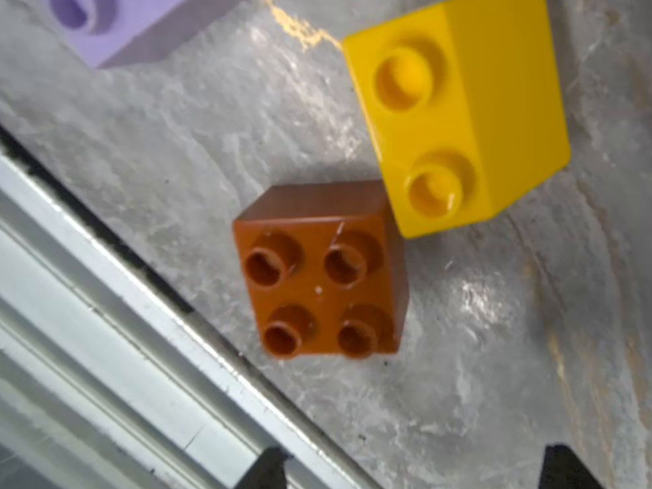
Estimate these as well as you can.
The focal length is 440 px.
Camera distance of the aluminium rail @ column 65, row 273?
138 mm

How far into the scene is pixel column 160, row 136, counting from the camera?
113 mm

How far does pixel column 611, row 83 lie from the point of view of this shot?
77 mm

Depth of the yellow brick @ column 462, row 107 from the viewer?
64 mm

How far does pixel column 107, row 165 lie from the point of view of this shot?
121 mm

